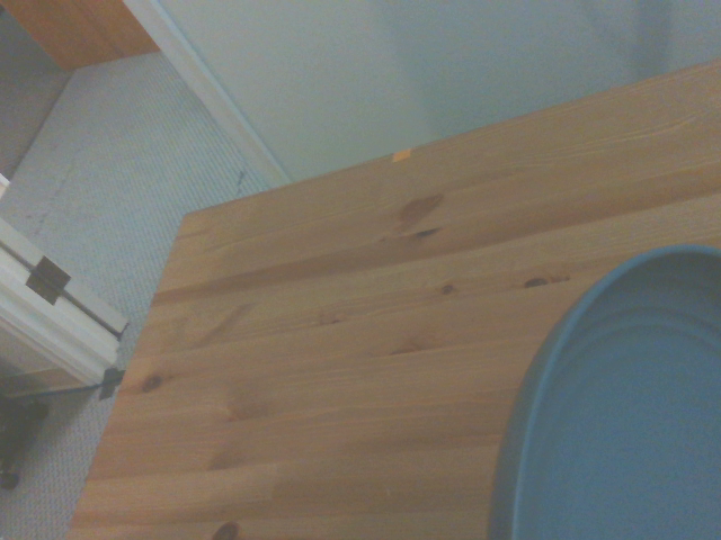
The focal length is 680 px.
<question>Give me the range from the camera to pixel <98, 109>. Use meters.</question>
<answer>~3.25 m</answer>
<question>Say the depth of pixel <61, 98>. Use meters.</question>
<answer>~3.55 m</answer>
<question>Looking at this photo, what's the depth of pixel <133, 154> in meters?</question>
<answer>~2.81 m</answer>
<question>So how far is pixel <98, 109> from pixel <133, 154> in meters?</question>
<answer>~0.61 m</answer>
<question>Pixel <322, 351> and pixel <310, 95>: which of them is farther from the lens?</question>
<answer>Pixel <310, 95></answer>
